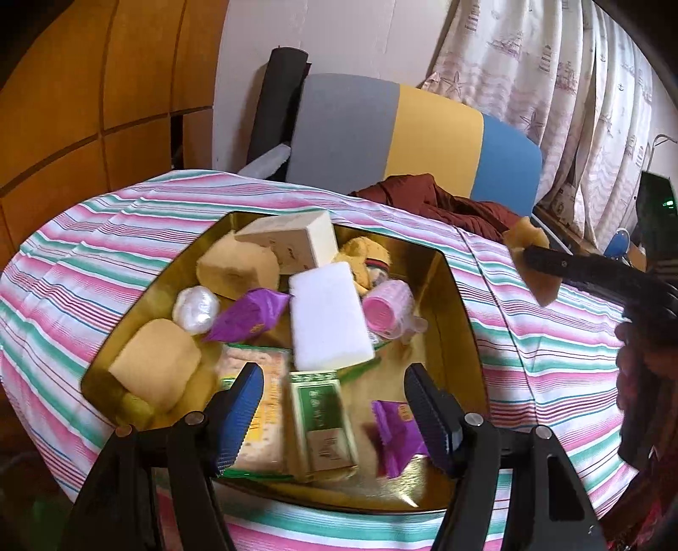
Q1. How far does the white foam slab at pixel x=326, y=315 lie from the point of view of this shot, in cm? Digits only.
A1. 20.2

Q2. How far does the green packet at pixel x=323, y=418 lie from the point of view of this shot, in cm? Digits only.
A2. 14.1

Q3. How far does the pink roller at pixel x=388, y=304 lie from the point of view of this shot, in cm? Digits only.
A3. 21.1

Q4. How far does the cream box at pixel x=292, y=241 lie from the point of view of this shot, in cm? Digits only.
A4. 23.8

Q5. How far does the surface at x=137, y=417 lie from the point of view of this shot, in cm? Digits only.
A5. 14.3

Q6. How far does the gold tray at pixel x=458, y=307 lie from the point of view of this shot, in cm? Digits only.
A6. 22.6

